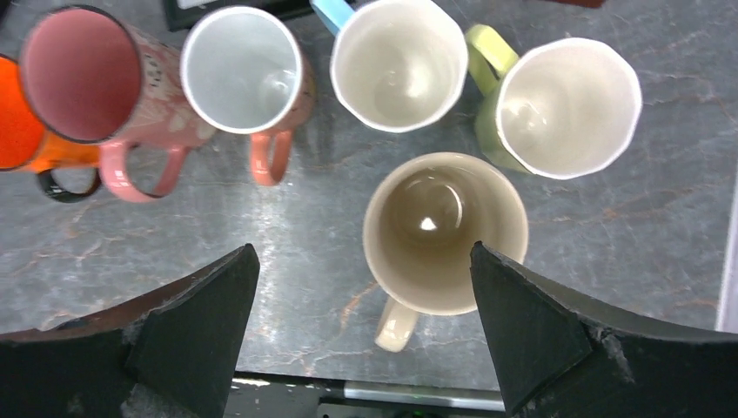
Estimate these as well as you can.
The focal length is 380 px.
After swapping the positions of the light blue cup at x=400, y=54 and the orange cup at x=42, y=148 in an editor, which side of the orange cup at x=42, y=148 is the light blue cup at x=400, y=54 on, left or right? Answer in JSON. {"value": "left"}
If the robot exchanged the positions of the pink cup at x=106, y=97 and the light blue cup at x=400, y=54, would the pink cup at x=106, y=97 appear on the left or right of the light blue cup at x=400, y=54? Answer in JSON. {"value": "right"}
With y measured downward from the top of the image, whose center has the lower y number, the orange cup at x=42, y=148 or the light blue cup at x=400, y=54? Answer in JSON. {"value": "the light blue cup"}
